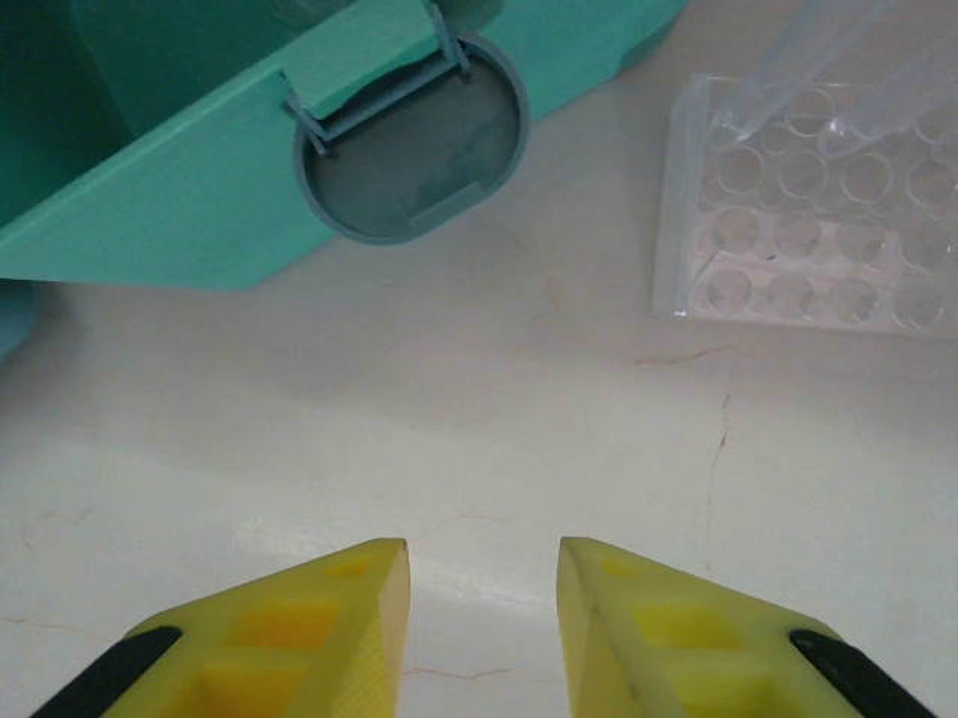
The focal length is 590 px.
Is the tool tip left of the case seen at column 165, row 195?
No

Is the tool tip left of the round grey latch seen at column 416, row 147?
No

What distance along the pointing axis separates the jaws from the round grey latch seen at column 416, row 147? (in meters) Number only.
0.059

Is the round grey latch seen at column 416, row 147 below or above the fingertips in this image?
Above

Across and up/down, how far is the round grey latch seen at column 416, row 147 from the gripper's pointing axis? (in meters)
0.014 left / 0.057 up

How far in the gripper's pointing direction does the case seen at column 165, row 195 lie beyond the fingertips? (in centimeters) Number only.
5.6

